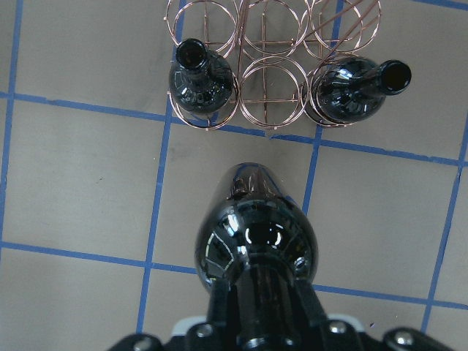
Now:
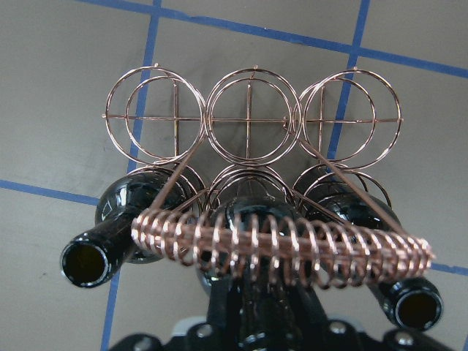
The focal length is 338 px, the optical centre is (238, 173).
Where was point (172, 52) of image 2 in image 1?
out of view
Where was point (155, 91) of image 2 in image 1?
[190, 22]
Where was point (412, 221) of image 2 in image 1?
[396, 120]
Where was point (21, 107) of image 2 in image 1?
[81, 39]
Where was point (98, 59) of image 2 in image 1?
out of view
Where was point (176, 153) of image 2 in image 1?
hidden
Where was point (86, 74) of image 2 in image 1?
[134, 10]
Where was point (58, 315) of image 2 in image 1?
[111, 215]
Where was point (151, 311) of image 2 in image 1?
[189, 207]
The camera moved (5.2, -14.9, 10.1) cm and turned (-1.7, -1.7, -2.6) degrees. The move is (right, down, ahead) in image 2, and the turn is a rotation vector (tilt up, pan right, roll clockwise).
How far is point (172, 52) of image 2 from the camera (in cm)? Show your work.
In image 1: out of view, so can't triangulate
Depth by eye ≈ 39.8 cm
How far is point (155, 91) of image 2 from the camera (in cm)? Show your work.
In image 1: (190, 22)
Lens distortion: small
Corrected for the turn = (190, 22) rotated by (1.7, 1.7, 2.6) degrees = (207, 9)
Disparity in y = 9 - 91 = -82 px
Pixels from centre = 9 - 173 = -164 px
Depth = (focal length · move down - pixels from centre · move ahead) / disparity = (338 · (-14.9) - (-164) · 10.1) / (-82) = (-5036.2 - (-1656.4)) / (-82) = -3379.8 / (-82) = 41.2 cm
